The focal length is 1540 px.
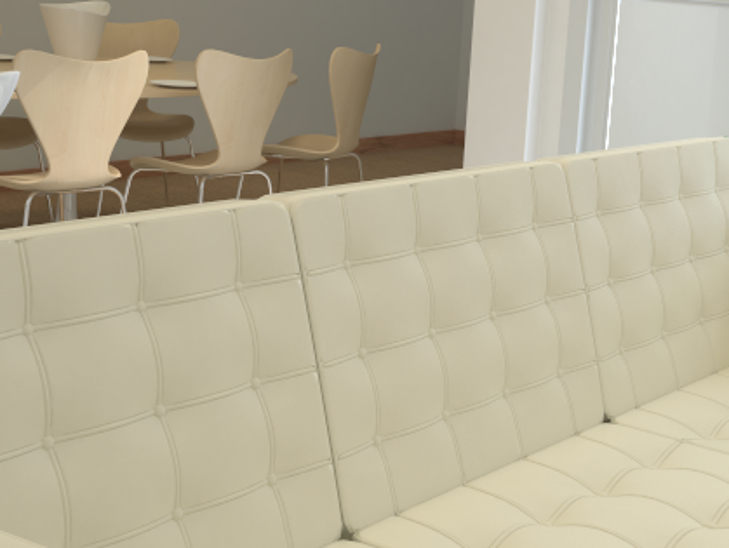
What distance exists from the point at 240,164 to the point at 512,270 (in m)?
3.14

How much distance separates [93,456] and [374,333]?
1.90 ft

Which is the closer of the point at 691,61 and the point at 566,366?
the point at 566,366

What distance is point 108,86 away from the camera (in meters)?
5.10

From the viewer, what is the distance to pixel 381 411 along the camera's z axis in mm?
2352

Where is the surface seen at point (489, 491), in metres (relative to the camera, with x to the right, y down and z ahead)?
(0.20, 0.35, 2.47)

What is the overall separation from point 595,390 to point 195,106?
6.01 metres

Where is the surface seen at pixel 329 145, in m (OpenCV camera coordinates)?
(-0.14, -0.55, 6.57)

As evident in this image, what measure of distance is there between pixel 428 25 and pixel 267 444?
27.2ft

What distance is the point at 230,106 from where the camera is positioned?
557 centimetres

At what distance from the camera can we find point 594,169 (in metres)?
2.94

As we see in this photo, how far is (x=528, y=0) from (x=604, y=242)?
8.37ft

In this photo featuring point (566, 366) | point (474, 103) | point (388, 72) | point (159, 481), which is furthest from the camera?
point (388, 72)

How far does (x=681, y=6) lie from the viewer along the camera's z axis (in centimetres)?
514

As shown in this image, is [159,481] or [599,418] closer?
[159,481]

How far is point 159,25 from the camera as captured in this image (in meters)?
7.12

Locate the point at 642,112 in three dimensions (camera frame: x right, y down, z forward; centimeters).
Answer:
(97, -56, 528)

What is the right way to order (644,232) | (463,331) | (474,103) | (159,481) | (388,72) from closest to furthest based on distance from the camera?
1. (159,481)
2. (463,331)
3. (644,232)
4. (474,103)
5. (388,72)

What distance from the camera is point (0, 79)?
2.86 metres

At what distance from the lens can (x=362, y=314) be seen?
2337 mm

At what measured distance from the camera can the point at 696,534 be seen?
234 centimetres

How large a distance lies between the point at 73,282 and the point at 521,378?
38.7 inches

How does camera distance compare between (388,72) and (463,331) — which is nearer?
(463,331)
